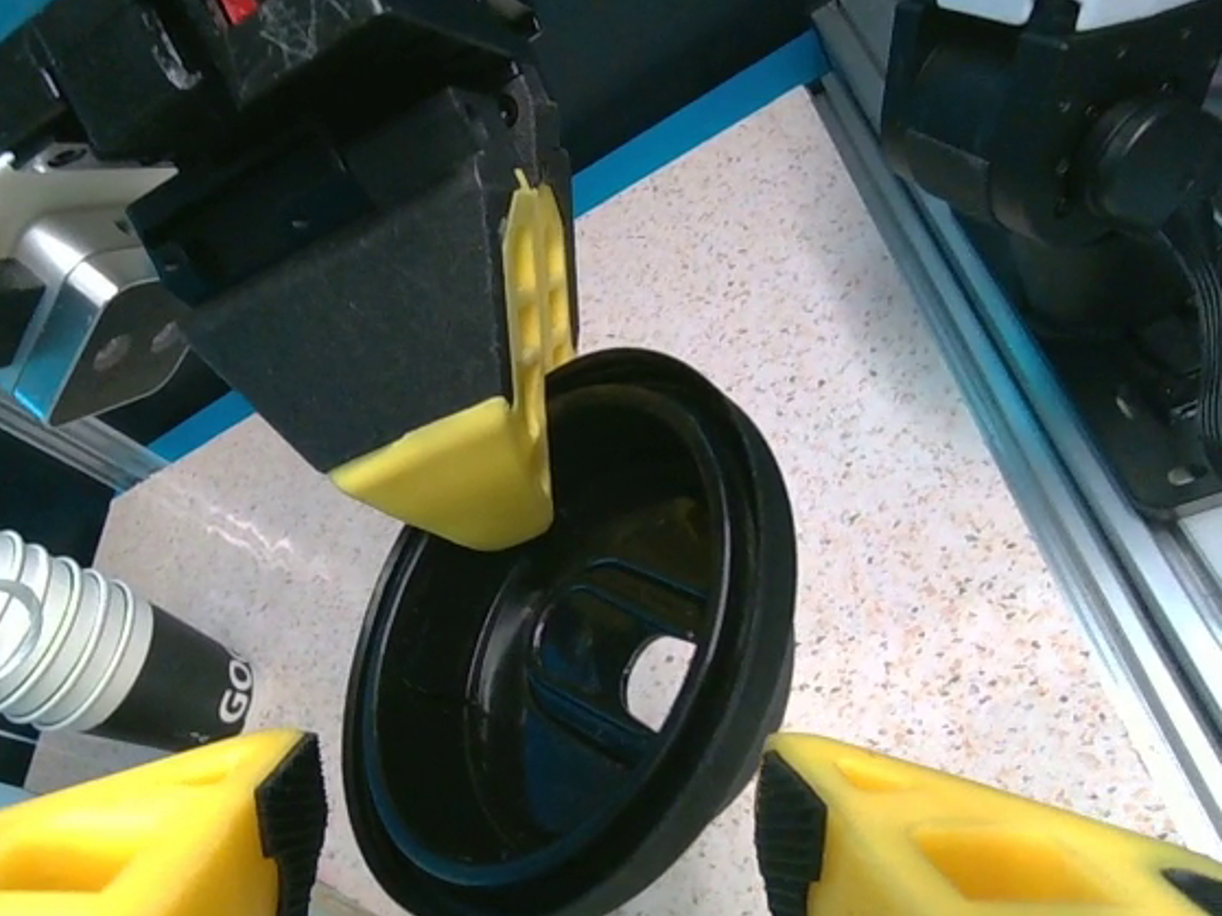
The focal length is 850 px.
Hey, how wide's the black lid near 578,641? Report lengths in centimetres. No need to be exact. 9 cm
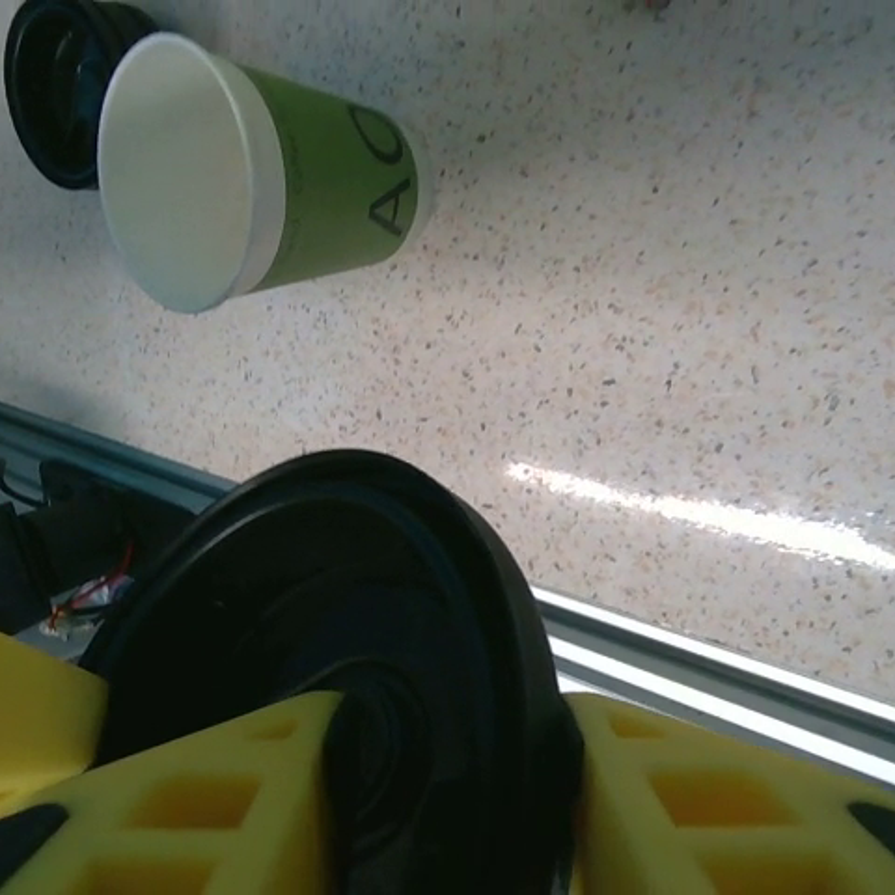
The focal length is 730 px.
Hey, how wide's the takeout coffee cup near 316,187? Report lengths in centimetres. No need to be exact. 8 cm
